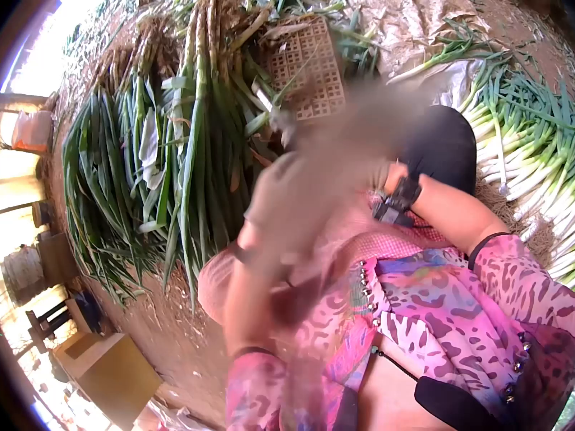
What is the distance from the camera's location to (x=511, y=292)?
0.383 ft

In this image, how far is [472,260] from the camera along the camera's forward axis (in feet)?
0.710

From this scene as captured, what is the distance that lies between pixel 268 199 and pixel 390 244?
0.232m

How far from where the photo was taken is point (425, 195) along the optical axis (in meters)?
0.277

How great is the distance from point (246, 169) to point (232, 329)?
40.2 cm

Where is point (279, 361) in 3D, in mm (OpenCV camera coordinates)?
(-17, 206, 263)

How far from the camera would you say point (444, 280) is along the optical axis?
0.607 feet

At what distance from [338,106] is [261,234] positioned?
42.9cm

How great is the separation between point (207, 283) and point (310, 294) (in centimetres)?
21.1

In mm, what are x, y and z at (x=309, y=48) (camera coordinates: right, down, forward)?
(51, -514, 535)

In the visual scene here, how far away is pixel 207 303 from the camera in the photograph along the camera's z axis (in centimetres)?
40.8

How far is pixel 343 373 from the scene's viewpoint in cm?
17.1

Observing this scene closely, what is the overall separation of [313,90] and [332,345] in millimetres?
594

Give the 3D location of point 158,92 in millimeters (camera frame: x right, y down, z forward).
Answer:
(-406, -368, 514)

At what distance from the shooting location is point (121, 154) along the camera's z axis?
49.7 centimetres

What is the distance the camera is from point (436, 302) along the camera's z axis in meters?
0.169

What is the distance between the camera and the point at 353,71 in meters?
0.712
